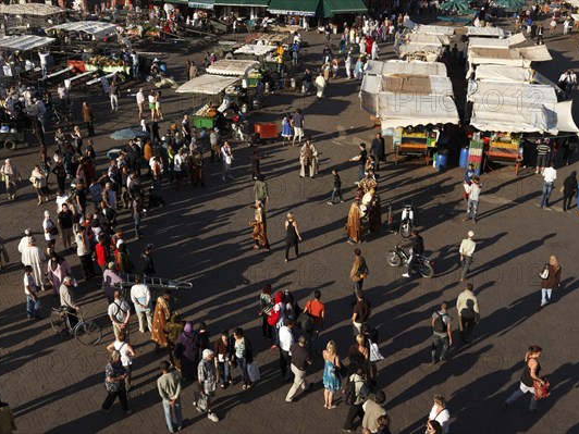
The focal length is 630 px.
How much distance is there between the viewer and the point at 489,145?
69.3ft

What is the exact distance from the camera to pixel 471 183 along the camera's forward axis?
1731 cm

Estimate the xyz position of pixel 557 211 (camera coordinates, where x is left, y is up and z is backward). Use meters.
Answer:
(-7.95, 0.16, -18.70)

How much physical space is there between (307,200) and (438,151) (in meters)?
5.55

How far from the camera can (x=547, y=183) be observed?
18.4 metres

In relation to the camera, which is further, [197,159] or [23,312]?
[197,159]

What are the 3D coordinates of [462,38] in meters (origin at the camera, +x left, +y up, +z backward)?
(-10.91, 11.30, -39.88)

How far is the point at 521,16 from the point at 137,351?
157 feet

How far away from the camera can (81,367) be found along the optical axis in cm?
1186

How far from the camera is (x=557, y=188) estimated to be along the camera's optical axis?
66.4 feet

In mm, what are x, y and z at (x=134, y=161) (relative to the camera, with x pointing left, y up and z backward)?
(4836, 1730, -19552)

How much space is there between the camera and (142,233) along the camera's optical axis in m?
17.0

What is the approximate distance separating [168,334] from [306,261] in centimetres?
515

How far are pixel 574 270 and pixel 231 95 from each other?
15388 millimetres

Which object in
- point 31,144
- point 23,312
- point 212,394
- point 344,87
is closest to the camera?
point 212,394

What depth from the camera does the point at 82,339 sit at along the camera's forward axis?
41.2 ft

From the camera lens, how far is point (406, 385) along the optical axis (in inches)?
452

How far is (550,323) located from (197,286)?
778cm

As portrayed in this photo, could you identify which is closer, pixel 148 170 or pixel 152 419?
pixel 152 419

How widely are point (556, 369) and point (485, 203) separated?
801 centimetres

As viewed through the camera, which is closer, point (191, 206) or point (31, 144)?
point (191, 206)

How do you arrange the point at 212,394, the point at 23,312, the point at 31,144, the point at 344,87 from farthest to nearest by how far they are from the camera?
the point at 344,87
the point at 31,144
the point at 23,312
the point at 212,394

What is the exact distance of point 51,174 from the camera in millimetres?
20620
